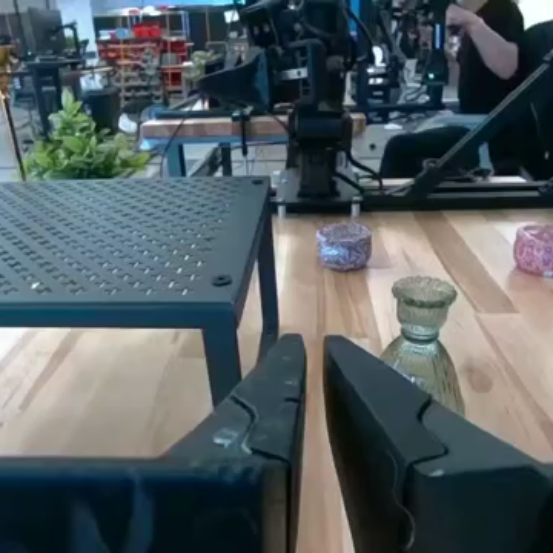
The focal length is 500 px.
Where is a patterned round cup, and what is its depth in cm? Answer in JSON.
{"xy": [549, 243], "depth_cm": 52.1}
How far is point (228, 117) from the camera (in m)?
1.667
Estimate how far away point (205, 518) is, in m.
0.035
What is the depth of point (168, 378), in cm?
39.5
